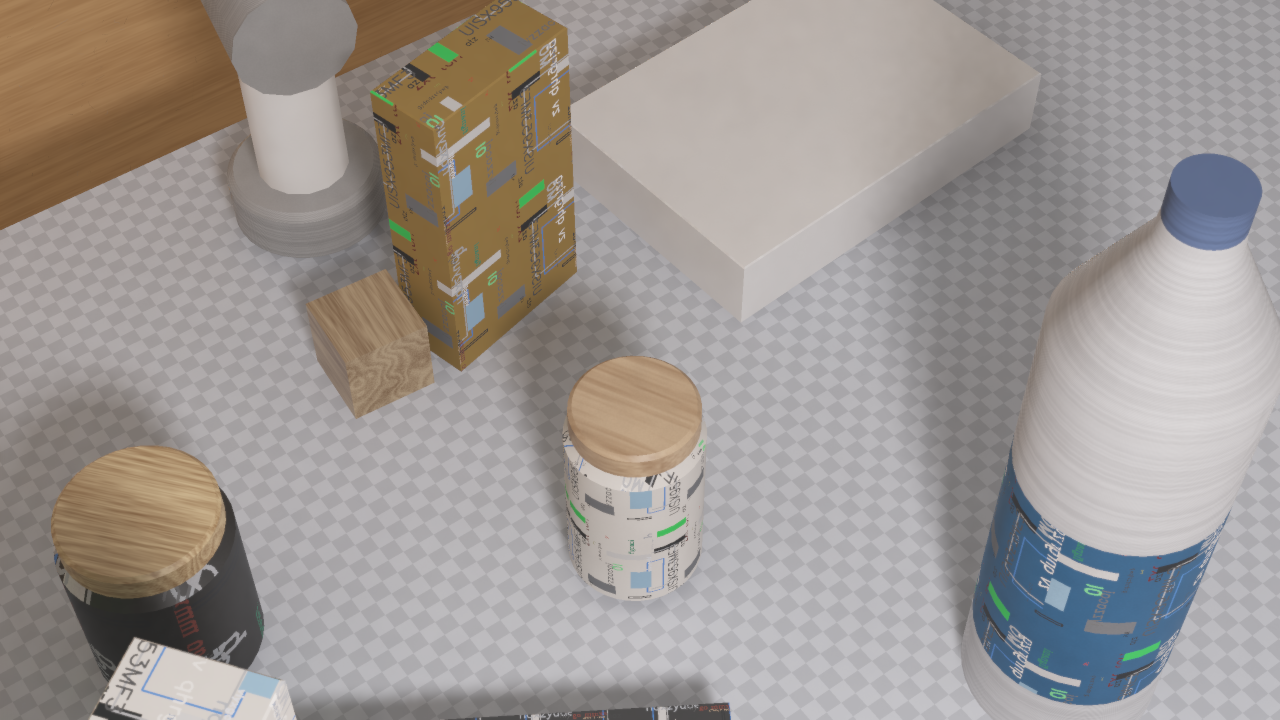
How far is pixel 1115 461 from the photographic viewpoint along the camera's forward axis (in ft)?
2.241

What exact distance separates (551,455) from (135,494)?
0.729ft

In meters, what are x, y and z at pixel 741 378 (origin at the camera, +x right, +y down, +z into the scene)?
(0.052, 0.010, 0.976)

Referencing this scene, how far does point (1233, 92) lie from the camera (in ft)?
3.650

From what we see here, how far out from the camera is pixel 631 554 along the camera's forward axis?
0.854 m

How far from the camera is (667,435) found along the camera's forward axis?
31.91 inches

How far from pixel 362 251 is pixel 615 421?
0.894 ft

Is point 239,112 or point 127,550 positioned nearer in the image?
point 127,550

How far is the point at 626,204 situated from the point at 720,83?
0.294 feet

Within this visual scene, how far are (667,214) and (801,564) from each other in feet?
0.685

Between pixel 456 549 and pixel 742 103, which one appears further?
pixel 742 103

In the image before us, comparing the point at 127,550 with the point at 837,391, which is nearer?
the point at 127,550

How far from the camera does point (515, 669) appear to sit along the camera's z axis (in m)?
0.868

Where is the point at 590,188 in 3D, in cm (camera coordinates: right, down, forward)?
(-2.8, -9.5, 105.5)

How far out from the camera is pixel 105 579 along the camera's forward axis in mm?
775

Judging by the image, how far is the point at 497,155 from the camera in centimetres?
89.9

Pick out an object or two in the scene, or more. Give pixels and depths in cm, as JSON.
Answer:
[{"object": "box", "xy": [794, 135], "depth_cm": 102.8}]

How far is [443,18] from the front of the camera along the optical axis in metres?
1.440
